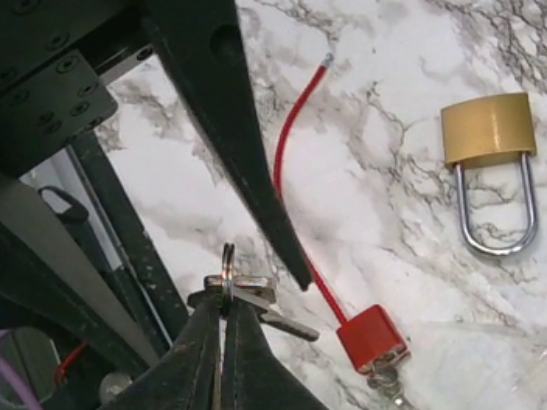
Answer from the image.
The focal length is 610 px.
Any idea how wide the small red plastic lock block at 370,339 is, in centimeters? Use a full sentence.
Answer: The breadth of the small red plastic lock block at 370,339 is about 3.4 centimeters.
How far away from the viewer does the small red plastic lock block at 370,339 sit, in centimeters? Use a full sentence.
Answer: The distance from the camera to the small red plastic lock block at 370,339 is 37.4 centimeters.
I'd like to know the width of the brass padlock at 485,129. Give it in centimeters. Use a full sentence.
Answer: The brass padlock at 485,129 has a width of 4.6 centimeters.
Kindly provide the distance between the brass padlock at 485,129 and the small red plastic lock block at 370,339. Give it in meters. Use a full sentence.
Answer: The distance of the brass padlock at 485,129 from the small red plastic lock block at 370,339 is about 0.157 meters.
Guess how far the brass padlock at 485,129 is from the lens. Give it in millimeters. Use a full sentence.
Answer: The camera is separated from the brass padlock at 485,129 by 399 millimeters.
